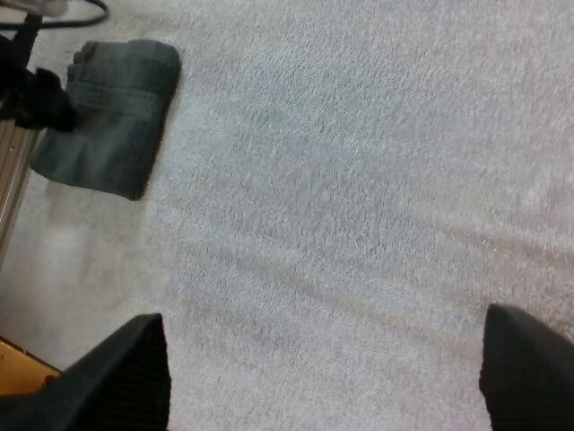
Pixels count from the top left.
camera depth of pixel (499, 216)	0.367 m.
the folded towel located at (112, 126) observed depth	0.537 m.
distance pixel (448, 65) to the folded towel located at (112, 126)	0.320 m.
